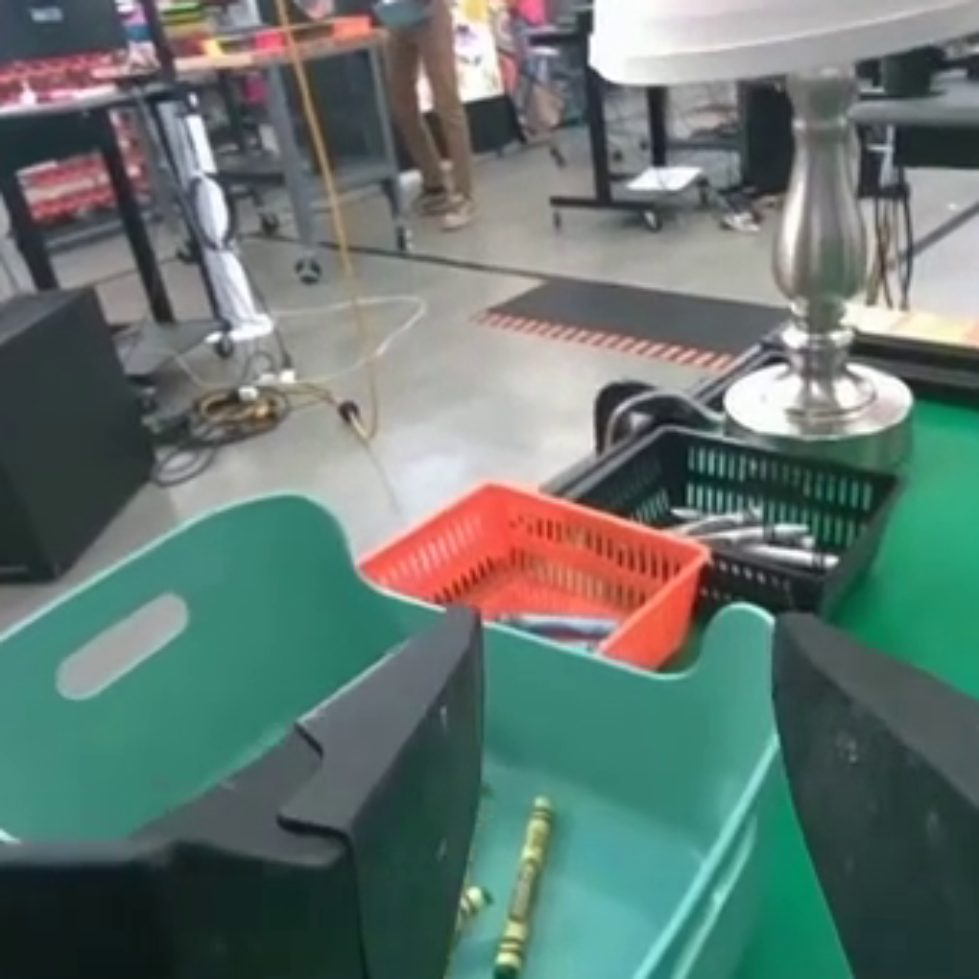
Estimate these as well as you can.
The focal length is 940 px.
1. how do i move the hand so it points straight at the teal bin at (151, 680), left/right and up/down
7.0 inches left and 6.1 inches down
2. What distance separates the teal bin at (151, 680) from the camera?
approx. 15.5 inches
